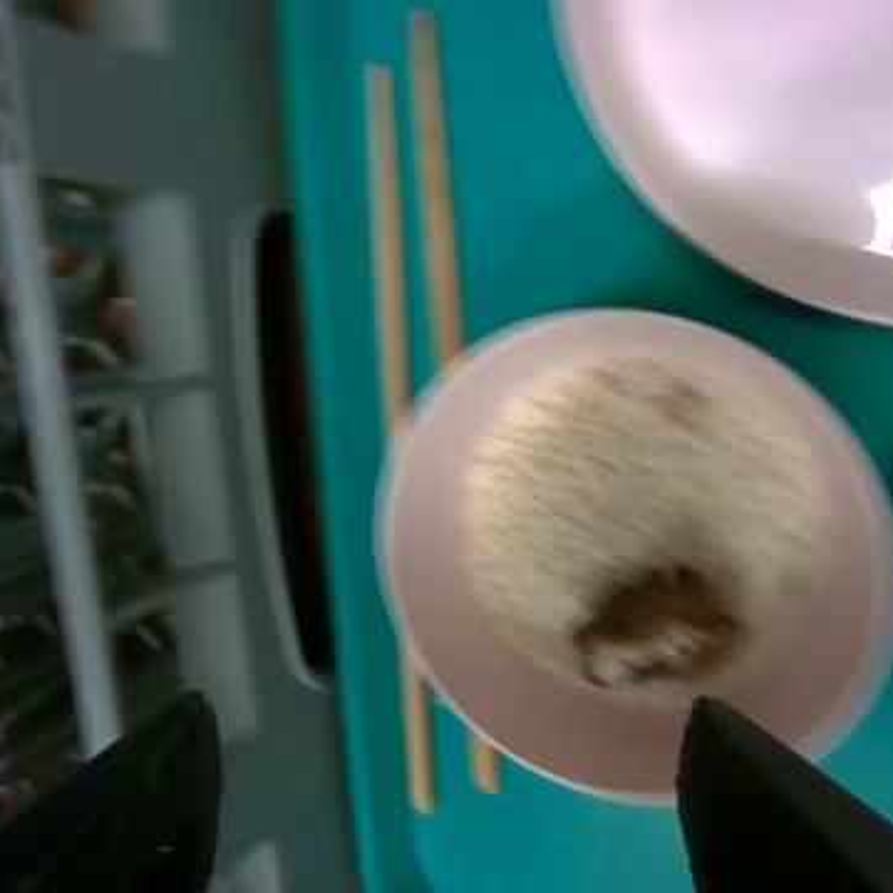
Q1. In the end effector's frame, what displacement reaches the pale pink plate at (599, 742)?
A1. Go 40 millimetres right, 90 millimetres down and 89 millimetres forward.

